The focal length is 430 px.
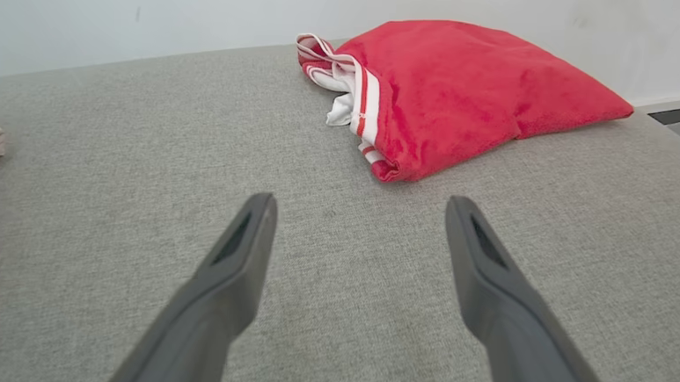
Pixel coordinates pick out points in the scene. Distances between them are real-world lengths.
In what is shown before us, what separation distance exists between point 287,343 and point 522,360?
0.134 meters

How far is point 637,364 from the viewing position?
17.8cm

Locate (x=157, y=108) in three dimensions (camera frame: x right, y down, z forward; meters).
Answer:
(-0.133, -0.060, 0.321)

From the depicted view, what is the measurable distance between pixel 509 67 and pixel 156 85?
0.275 metres

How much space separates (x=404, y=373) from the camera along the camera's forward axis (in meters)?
0.179

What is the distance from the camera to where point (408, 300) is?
20.0cm

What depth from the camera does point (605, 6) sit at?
0.721 meters

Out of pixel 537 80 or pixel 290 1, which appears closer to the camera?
pixel 537 80

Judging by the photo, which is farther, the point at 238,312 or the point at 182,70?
the point at 182,70

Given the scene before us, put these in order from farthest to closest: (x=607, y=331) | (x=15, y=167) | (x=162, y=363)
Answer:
(x=15, y=167), (x=607, y=331), (x=162, y=363)

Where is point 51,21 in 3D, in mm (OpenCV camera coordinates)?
(-383, -225, 571)

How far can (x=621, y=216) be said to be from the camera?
0.236 m

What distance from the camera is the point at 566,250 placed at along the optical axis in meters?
0.217

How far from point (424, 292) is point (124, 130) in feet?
0.735

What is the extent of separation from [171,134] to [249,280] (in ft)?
0.746

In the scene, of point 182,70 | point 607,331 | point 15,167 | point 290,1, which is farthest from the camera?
point 290,1

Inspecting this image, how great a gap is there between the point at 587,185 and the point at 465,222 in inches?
7.94

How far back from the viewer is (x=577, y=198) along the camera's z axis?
24.6 cm

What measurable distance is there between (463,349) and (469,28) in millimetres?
271

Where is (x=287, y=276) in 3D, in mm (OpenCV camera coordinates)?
(-24, 39, 209)

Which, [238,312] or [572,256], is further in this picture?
[572,256]

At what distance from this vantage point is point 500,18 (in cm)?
69.1

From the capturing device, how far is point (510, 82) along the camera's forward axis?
28.4cm
